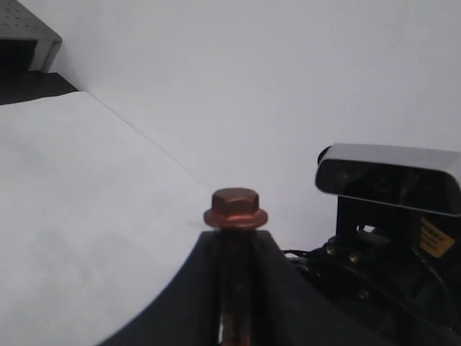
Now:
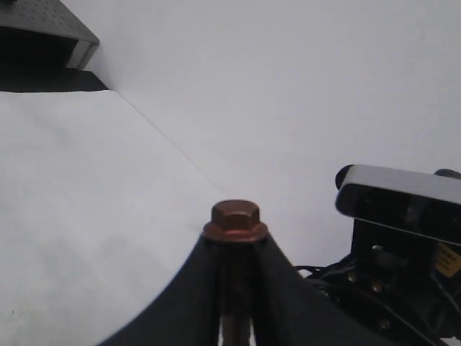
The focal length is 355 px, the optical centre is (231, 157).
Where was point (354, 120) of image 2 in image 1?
[340, 102]
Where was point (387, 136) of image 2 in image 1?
[375, 117]
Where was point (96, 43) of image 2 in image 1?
[59, 41]
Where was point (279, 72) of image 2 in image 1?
[257, 58]
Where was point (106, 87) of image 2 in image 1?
[75, 88]
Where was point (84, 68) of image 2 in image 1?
[49, 69]
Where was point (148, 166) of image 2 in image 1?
[127, 171]
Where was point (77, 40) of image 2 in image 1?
[36, 40]
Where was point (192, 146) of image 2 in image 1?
[174, 143]
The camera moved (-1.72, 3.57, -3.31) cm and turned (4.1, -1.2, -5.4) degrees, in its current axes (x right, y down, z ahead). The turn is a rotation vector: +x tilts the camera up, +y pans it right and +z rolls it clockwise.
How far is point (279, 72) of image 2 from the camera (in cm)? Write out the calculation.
In image 1: (257, 58)
Lens distortion: small
Without the rotation = (257, 58) rotated by (-4.1, 1.2, 5.4) degrees = (272, 88)
Parallax in y = 88 - 72 = 16 px
Pixels from centre = 88 - 157 = -69 px
Depth = (focal length × move down - pixels from centre × move ahead) / parallax = (355 × 3.57 - (-69) × (-3.31)) / 16 = (1267.35 - 228.39) / 16 = 1038.96 / 16 = 64.9 cm
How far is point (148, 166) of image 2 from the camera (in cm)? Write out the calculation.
In image 1: (127, 171)
Lens distortion: small
Without the rotation = (127, 171) rotated by (-4.1, 1.2, 5.4) degrees = (133, 187)
Parallax in y = 187 - 166 = 21 px
Pixels from centre = 187 - 157 = 30 px
Depth = (focal length × move down - pixels from centre × move ahead) / parallax = (355 × 3.57 - 30 × (-3.31)) / 21 = (1267.35 - (-99.3)) / 21 = 1366.65 / 21 = 65.1 cm
